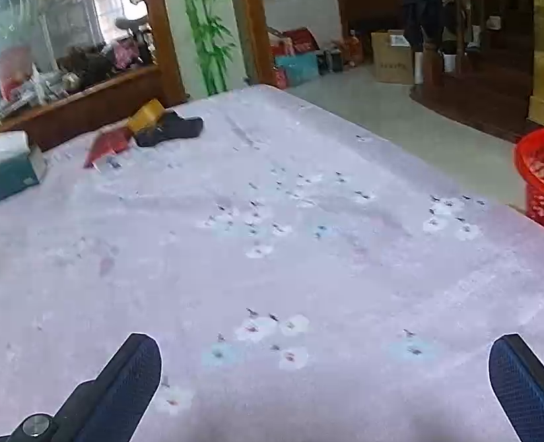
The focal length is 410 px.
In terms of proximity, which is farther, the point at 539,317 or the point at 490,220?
the point at 490,220

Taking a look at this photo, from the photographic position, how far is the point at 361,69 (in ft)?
13.719

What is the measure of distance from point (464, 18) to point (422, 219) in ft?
10.874

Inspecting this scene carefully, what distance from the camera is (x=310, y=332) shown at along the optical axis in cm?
23.4

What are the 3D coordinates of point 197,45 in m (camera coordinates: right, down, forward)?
(-0.229, -0.512, 1.102)

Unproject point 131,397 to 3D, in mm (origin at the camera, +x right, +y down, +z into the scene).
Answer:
(-37, 45, 93)

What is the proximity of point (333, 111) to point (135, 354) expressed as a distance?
3.175 m

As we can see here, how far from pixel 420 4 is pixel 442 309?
2.930 metres

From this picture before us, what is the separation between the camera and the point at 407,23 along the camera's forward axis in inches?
105.36

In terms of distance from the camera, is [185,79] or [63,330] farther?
[185,79]

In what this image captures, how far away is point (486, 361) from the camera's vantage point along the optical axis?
0.179 metres

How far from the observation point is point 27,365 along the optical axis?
256 mm

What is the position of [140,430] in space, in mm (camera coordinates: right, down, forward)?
(-76, 114, 195)

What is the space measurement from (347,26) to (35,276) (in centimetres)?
485.6

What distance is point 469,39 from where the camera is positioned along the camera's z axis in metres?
2.880

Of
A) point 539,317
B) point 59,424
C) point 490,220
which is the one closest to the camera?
point 59,424

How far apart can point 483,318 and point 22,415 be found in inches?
11.82

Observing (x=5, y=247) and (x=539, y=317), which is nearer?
(x=539, y=317)

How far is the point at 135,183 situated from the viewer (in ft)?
1.670

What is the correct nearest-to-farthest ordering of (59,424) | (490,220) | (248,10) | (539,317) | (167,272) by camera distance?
(59,424) < (539,317) < (490,220) < (167,272) < (248,10)

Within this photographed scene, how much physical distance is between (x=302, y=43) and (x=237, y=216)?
4.271 m

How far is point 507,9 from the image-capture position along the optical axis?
8.504 ft

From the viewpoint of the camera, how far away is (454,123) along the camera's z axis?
247.6cm
